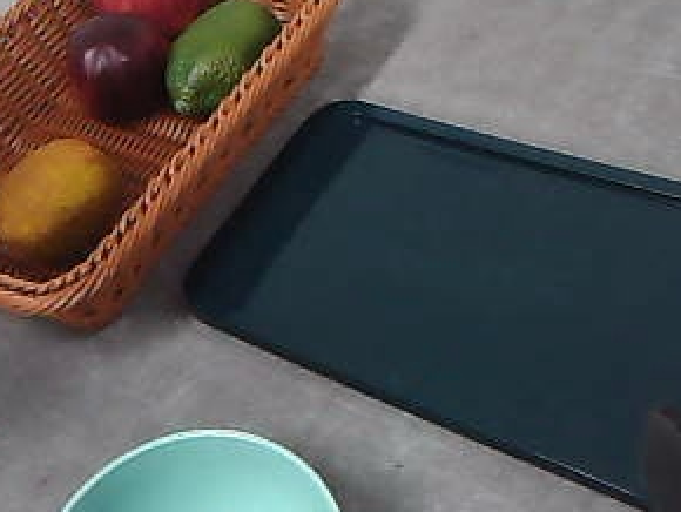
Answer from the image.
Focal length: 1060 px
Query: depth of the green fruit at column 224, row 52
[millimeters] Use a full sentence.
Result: The green fruit at column 224, row 52 lies at roughly 580 mm from the camera.
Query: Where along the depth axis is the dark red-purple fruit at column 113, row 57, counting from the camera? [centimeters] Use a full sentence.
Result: Looking through the camera, the dark red-purple fruit at column 113, row 57 is about 59.2 cm away.
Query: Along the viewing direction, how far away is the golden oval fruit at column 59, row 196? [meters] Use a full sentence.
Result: The golden oval fruit at column 59, row 196 has a depth from the camera of 0.540 m.
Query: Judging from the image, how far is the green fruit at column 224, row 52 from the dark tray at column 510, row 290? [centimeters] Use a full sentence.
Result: The 3D distance between the green fruit at column 224, row 52 and the dark tray at column 510, row 290 comes to 20.2 cm.
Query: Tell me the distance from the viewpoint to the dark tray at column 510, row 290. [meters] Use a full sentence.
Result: The estimated depth of the dark tray at column 510, row 290 from the camera is 0.493 m.
